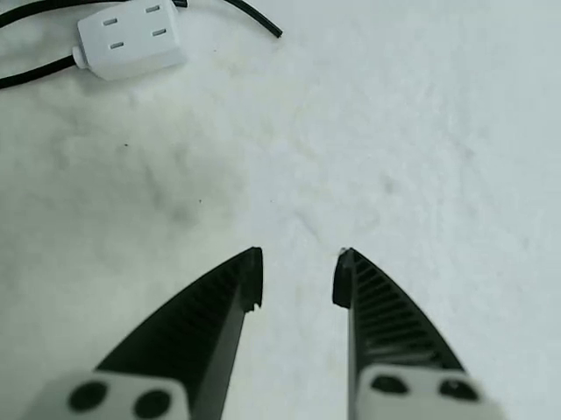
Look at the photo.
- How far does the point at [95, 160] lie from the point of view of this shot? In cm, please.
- It's 21.2 cm away.
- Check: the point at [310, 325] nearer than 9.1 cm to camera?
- no
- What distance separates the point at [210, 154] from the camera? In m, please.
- The point at [210, 154] sits about 0.214 m away.
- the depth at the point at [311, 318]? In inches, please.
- 8.3 in, roughly.
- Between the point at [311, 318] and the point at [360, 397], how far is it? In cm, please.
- I'd say 13.8 cm.
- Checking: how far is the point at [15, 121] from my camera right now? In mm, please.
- I'd estimate 212 mm.
